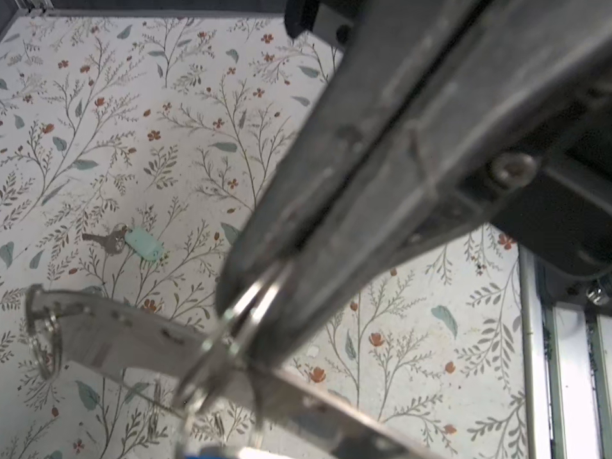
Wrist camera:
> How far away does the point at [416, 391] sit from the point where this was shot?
By my estimate, the point at [416, 391] is 0.360 meters from the camera.
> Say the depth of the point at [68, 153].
The image puts the point at [68, 153] at a depth of 0.486 meters.
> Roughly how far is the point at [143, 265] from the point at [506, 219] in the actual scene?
The real-world distance between the point at [143, 265] and the point at [506, 219] is approximately 0.364 meters.
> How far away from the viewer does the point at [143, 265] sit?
In this image, the depth of the point at [143, 265] is roughly 0.410 meters.
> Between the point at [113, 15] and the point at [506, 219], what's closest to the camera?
Comparing how far the point at [113, 15] and the point at [506, 219] are from the camera, the nearer is the point at [506, 219].
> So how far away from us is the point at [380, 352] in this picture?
From where the picture was taken, the point at [380, 352] is about 0.374 meters away.
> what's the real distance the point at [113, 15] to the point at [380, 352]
The actual distance between the point at [113, 15] and the point at [380, 352] is close to 0.586 meters.
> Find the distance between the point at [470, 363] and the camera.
By my estimate, the point at [470, 363] is 0.372 meters from the camera.
